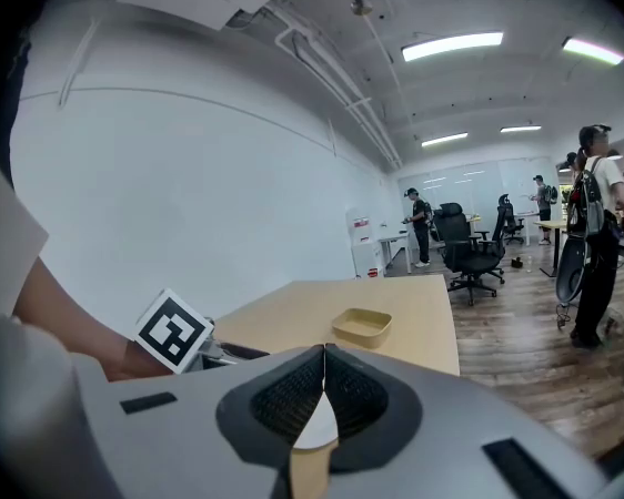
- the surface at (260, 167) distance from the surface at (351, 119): 2.93m
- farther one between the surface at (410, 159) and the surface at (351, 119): The surface at (410, 159)
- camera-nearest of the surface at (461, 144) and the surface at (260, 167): The surface at (260, 167)
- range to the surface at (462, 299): 1.40m
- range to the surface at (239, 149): 0.99m
